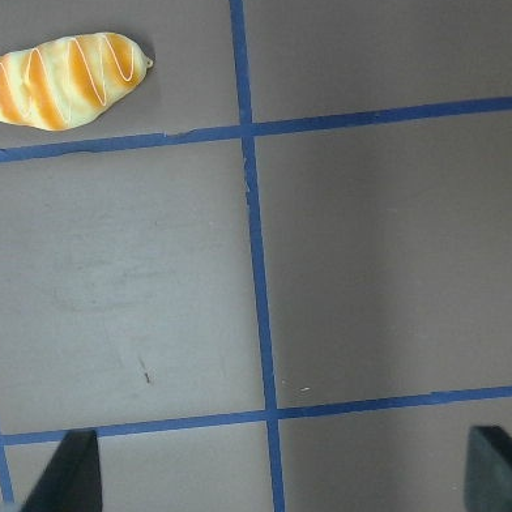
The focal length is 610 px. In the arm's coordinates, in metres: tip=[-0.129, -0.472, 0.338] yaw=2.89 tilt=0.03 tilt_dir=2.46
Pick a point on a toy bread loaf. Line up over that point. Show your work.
Toy bread loaf: pixel (54, 85)
Going straight down, the gripper lands at: (253, 248)
Error right in the image ≈ -0.138 m
Error up in the image ≈ 0.123 m
Image right, in the arm's axes = (cos(yaw), sin(yaw)) = (cos(2.89), sin(2.89)) = (-0.969, 0.249)
Image up, in the arm's axes = (-sin(yaw), cos(yaw)) = (-0.249, -0.969)
Move = error right × image right + error up × image up = -0.138 × (-0.969, 0.249) + 0.123 × (-0.249, -0.969) = (0.103, -0.154) m
Target = tip + move = (-0.129, -0.472) + (0.103, -0.154) = (-0.026, -0.626) m
Length of the move = √(0.103² + (-0.154)²) = 0.185 m
Lined up to begin with (within 0.02 m)? 0.185 ≥ 0.02, so no
